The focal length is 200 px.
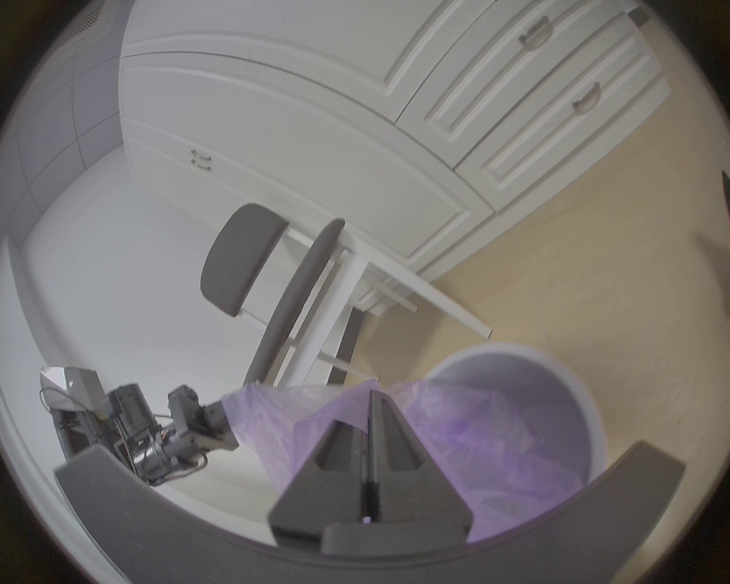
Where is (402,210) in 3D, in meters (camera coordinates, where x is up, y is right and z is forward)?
(0.248, 0.114, 0.565)

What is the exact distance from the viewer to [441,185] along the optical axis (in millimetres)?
472

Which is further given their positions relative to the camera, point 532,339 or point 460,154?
point 460,154

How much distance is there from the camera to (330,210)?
2.060 ft

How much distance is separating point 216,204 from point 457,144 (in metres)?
0.947

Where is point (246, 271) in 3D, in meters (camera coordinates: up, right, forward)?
(0.070, -0.396, 0.600)

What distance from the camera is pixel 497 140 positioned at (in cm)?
33.4

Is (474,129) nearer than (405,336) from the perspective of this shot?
Yes

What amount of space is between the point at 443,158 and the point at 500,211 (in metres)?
0.227

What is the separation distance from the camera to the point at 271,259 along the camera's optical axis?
36.48 inches

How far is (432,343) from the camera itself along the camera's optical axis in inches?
23.90

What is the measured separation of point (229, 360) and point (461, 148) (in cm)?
118.6

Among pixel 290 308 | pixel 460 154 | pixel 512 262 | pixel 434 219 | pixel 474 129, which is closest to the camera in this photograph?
pixel 290 308

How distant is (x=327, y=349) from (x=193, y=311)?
0.761 metres

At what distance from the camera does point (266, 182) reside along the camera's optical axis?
0.583 meters

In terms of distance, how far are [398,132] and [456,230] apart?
1.086ft

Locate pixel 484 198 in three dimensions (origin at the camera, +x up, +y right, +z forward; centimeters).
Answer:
(25.8, 32.9, 45.9)

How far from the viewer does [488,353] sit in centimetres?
17.2

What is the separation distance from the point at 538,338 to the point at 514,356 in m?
0.270

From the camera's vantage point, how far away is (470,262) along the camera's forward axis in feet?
2.045

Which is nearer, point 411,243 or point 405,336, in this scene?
point 411,243

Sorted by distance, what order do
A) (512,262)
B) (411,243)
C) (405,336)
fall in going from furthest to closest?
(405,336)
(411,243)
(512,262)

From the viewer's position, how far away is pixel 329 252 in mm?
304
